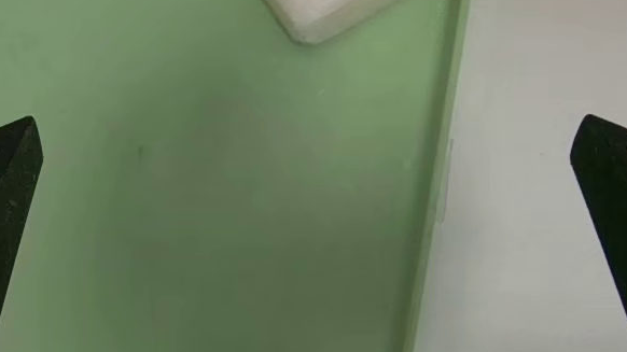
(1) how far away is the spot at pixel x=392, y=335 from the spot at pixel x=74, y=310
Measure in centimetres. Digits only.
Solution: 11.2
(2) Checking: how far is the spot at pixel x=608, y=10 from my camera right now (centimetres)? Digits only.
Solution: 26.4
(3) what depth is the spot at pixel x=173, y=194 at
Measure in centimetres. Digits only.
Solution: 25.4
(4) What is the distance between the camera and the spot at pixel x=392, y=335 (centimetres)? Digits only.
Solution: 23.5
